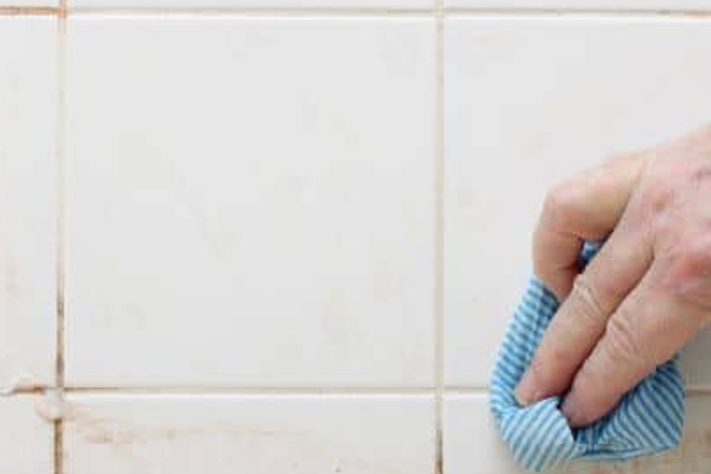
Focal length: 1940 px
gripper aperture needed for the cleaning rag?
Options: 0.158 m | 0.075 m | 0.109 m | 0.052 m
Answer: 0.075 m
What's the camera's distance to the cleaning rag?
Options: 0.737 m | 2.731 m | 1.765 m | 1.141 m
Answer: 0.737 m
